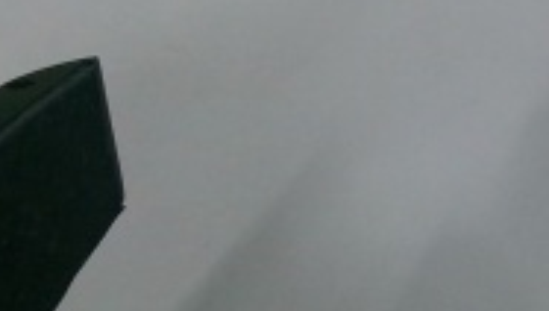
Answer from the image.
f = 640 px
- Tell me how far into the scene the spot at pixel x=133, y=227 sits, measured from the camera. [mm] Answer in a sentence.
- The depth is 138 millimeters.
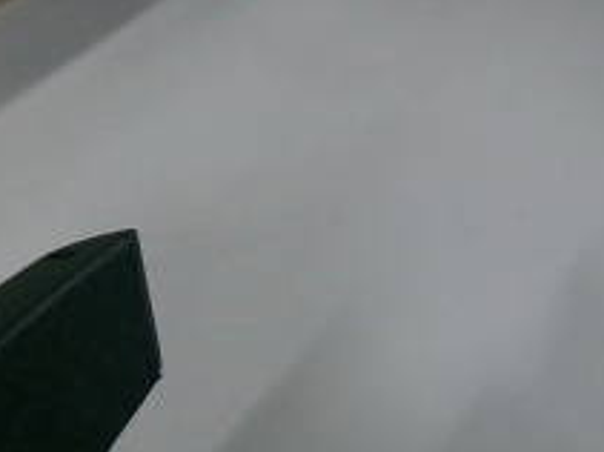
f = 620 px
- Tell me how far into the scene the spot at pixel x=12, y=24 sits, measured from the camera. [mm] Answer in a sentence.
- The depth is 206 millimeters.
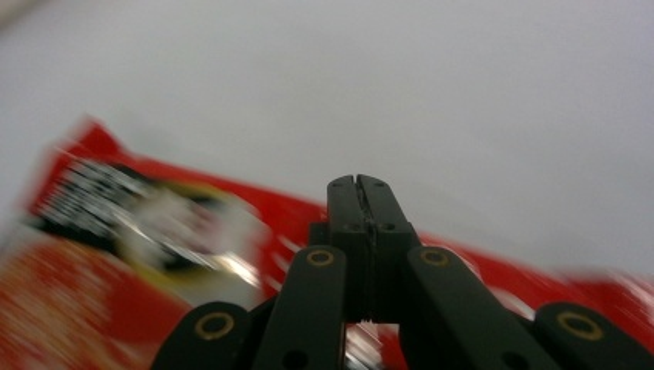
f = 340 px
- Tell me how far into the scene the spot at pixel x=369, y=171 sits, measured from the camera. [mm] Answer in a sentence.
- The depth is 165 millimeters.
